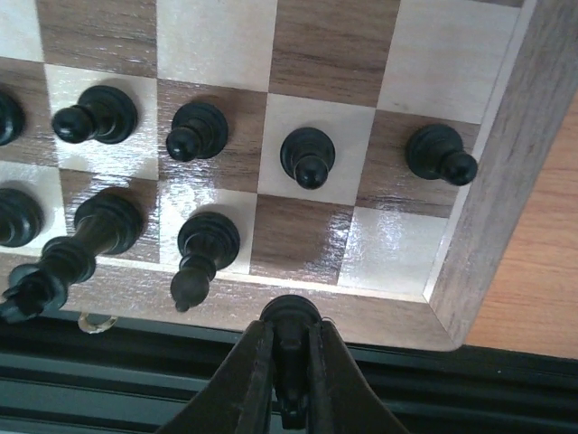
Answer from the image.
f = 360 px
Exceeds 3 centimeters in width: the black pawn at column 436, row 155? Return JSON.
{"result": false}
